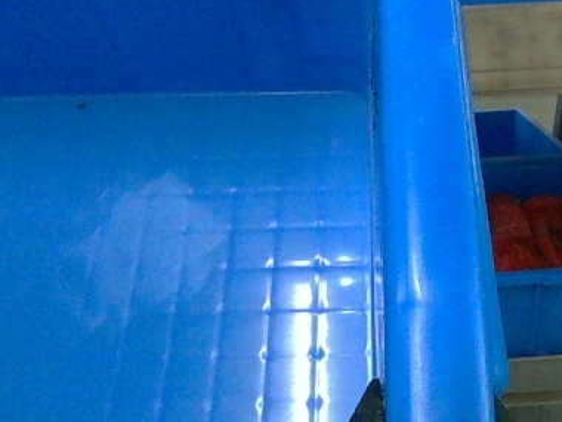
Query: closer one? pixel x=197, y=356 / pixel x=392, y=48
a: pixel x=197, y=356 b: pixel x=392, y=48
Result: b
Query: closer one? pixel x=218, y=341 / pixel x=478, y=242
a: pixel x=218, y=341 b: pixel x=478, y=242
Result: b
Query: Pixel x=229, y=382: less than 500 millimetres from camera?
a: No b: Yes
Result: b
Query: distance camera pixel x=259, y=317
a: 106 millimetres b: 261 millimetres c: 408 millimetres d: 166 millimetres
Result: b
Query: Pixel x=218, y=341 from pixel x=197, y=356, distance (mm)?
Result: 10 millimetres
